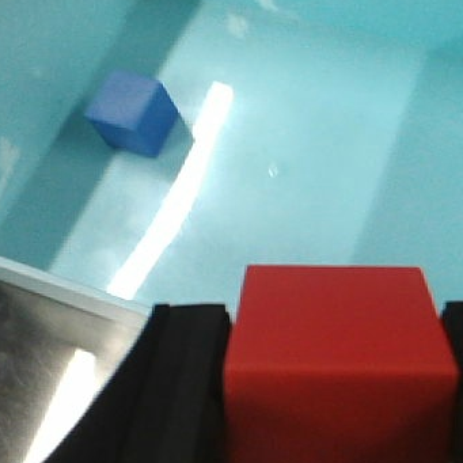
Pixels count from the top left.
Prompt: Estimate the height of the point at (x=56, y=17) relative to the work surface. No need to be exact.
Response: approximately 57mm

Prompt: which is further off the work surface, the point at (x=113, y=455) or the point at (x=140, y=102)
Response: the point at (x=113, y=455)

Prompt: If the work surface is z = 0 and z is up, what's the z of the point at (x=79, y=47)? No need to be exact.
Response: approximately 29mm

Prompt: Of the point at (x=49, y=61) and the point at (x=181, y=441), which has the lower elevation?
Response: the point at (x=49, y=61)

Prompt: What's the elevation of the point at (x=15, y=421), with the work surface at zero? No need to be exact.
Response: approximately 0mm

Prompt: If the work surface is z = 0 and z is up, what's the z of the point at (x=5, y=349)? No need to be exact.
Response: approximately 0mm

